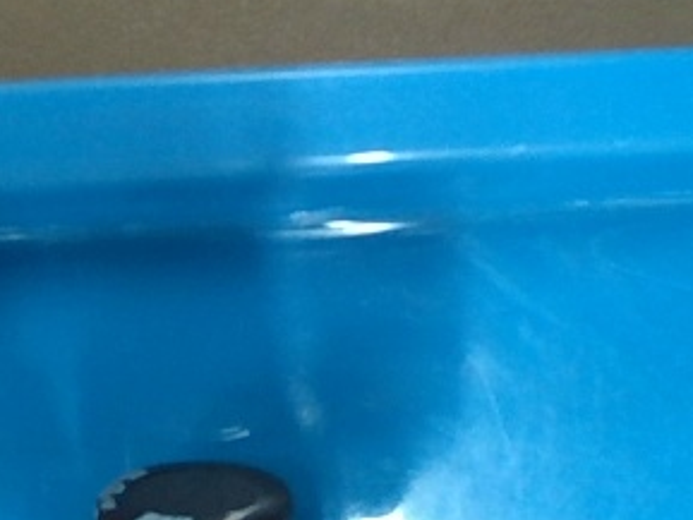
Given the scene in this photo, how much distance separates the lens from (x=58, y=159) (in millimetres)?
114

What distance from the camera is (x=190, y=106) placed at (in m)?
0.115

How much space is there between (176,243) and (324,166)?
0.128ft

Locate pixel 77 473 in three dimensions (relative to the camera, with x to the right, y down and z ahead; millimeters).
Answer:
(-45, 36, 152)

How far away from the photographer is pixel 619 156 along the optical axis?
125mm

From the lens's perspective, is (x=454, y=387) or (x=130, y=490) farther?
(x=454, y=387)

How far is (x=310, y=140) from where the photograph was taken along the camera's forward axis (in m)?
0.118

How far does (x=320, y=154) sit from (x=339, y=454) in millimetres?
60

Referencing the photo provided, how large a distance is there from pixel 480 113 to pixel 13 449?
93mm

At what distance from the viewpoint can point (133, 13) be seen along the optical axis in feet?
0.474

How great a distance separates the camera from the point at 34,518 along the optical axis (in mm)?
152

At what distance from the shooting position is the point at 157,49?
0.146 meters

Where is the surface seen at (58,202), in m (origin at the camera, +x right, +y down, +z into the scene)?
(-0.038, -0.008, 0.121)

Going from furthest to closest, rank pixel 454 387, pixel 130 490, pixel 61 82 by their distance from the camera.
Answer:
pixel 454 387
pixel 130 490
pixel 61 82

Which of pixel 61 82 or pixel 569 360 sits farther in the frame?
pixel 569 360

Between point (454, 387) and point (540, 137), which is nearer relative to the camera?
point (540, 137)

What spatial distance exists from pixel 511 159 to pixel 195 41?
0.182 feet

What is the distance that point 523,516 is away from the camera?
164 millimetres

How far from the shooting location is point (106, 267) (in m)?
0.147

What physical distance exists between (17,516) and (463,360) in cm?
8.0

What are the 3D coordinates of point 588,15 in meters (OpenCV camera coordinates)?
(0.038, -0.039, 0.154)

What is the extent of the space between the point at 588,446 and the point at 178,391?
0.071 metres

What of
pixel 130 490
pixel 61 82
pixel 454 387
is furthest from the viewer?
pixel 454 387
